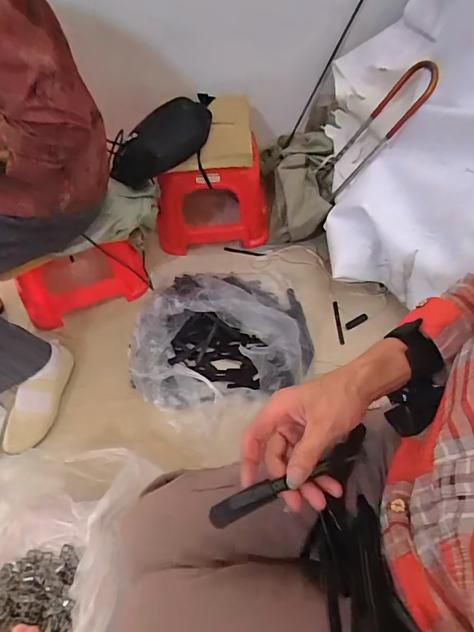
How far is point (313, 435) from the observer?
1.142 feet

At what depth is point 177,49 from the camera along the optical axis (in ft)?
4.320

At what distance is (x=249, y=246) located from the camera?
1.269m

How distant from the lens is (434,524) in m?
0.357

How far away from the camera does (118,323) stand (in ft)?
3.630

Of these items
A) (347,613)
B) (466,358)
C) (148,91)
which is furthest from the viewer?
(148,91)

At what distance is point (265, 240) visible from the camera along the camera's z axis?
51.41 inches

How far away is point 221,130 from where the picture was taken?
1141 millimetres

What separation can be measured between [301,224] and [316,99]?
1.486 feet

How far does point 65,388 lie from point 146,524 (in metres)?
0.668

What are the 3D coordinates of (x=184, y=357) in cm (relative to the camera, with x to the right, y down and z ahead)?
(-12.5, 9.9, 102.0)

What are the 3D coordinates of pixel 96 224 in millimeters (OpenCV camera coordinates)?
(-292, -190, 888)

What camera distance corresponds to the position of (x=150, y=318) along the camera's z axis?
3.127ft

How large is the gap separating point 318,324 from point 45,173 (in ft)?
2.280

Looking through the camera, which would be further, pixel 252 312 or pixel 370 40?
pixel 370 40

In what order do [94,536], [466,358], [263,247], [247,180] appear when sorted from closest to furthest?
[466,358] < [94,536] < [247,180] < [263,247]

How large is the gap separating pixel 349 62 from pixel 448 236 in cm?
61.1

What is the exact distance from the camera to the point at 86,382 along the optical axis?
3.362 feet

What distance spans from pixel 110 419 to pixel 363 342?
0.632 m

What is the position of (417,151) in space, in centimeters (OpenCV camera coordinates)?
(43.4, -39.5, 103.1)

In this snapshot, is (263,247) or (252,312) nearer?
(252,312)

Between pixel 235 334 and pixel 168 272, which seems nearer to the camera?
pixel 235 334

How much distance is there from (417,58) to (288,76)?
0.494m
